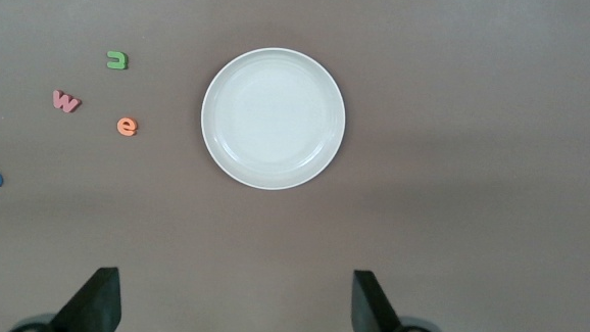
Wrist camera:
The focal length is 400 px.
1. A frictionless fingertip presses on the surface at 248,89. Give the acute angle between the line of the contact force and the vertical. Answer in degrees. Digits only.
4
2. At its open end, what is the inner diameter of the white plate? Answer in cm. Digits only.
18.7
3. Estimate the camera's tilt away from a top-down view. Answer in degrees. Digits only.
17
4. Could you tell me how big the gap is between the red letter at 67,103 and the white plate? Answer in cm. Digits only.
17.5
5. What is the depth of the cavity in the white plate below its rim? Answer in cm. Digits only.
1.9
